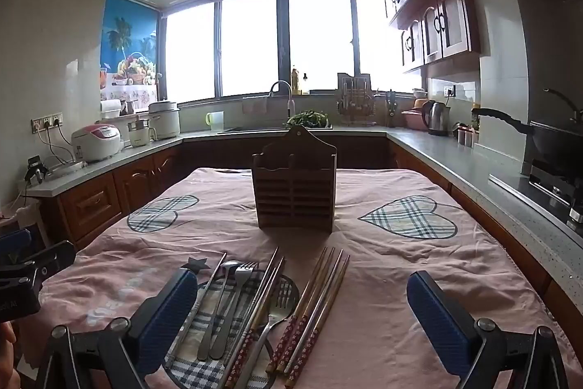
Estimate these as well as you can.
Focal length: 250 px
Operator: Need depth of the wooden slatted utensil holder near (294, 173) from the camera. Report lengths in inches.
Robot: 16.9 inches.
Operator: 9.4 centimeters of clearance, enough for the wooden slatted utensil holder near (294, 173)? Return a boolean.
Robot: False
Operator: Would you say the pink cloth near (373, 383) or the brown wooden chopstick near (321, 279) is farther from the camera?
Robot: The brown wooden chopstick.
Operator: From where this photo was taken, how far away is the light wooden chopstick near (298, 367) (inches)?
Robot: 7.8 inches.
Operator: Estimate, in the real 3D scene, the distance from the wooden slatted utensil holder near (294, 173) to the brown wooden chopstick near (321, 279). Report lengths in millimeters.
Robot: 190 millimeters.
